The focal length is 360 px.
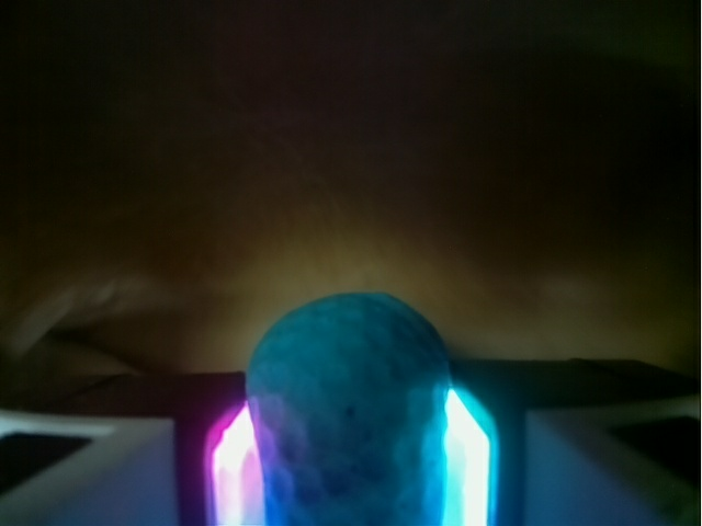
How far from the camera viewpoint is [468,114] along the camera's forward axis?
9.1cm

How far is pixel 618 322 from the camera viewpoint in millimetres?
79

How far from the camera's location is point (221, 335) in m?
0.098

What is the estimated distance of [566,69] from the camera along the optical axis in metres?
0.087

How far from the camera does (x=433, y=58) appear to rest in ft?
0.296

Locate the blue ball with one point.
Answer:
(349, 407)

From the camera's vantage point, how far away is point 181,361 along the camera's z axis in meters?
0.100

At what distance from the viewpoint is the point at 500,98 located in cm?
8.9

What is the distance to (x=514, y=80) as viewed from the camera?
0.089 meters
